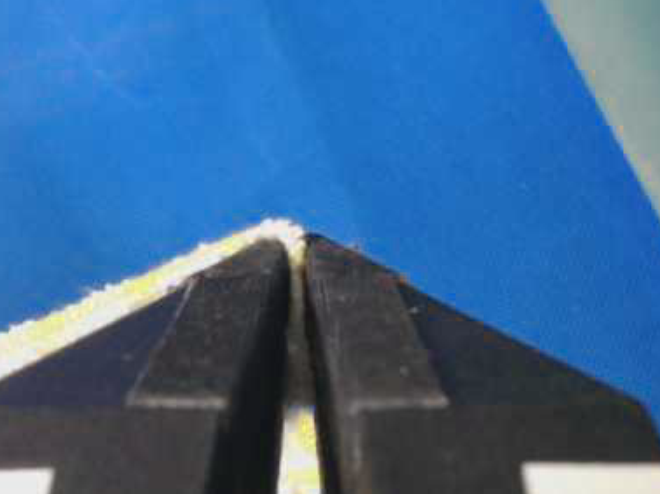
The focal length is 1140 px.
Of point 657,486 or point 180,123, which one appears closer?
point 657,486

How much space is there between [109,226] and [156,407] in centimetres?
19.9

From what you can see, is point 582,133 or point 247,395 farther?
point 582,133

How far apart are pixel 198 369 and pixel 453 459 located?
2.6 cm

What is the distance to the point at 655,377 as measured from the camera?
0.291 m

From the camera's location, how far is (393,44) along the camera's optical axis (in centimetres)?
31.0

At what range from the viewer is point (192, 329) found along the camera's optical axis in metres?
0.107

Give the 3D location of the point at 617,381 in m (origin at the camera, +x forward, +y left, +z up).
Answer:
(0.289, -0.073, -0.034)

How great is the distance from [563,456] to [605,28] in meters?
0.254

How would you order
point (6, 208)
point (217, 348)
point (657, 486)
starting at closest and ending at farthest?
1. point (657, 486)
2. point (217, 348)
3. point (6, 208)

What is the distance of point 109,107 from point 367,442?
0.218 meters

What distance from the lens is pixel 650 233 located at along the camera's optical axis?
0.996 ft

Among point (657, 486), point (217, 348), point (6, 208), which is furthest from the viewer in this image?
point (6, 208)

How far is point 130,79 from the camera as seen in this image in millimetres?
294

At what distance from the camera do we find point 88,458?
8.0 cm

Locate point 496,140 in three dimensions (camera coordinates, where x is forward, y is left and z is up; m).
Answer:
(0.306, -0.045, 0.029)

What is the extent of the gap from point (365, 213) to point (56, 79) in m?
0.087

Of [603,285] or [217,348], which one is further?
[603,285]

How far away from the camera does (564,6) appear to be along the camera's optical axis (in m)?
0.319

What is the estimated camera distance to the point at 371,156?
0.299 metres

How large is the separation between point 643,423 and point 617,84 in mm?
241

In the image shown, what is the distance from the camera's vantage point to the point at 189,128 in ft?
0.960

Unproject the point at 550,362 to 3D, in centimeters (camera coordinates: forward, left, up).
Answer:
(10.0, -1.9, -1.0)
